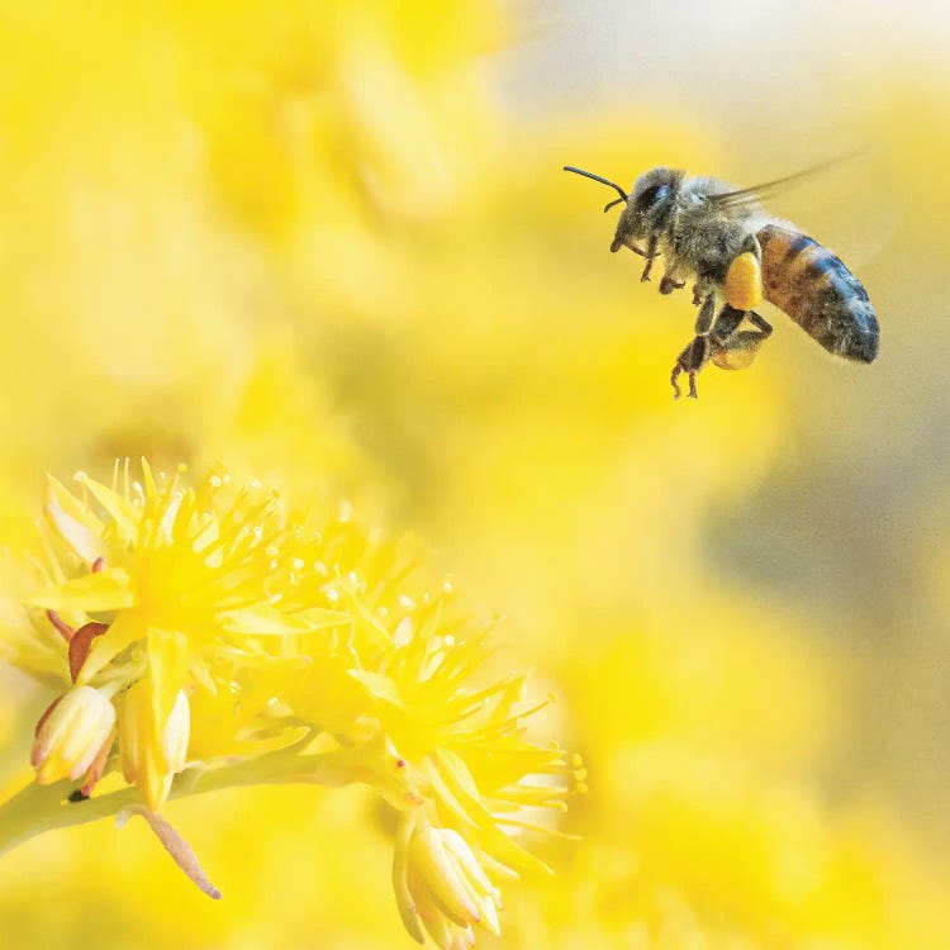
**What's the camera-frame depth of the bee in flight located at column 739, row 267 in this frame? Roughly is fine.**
The bee in flight located at column 739, row 267 sits about 9 centimetres away.

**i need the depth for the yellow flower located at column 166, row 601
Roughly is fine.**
Roughly 8 centimetres from the viewpoint.

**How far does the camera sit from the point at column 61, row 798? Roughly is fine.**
Around 8 centimetres.

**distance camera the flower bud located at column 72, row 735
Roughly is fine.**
Looks like 7 centimetres.

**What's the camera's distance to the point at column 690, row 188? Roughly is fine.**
The depth is 10 centimetres.

